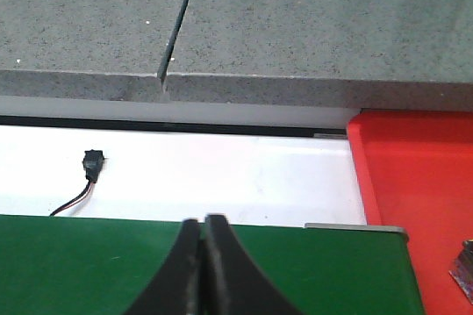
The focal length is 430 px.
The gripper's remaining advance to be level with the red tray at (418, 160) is 34.7 centimeters.
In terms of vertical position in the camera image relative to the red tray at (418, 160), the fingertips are further down.
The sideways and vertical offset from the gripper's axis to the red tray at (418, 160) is 23.7 centimeters right and 12.7 centimeters down.
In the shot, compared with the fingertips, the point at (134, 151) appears higher.
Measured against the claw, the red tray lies right.
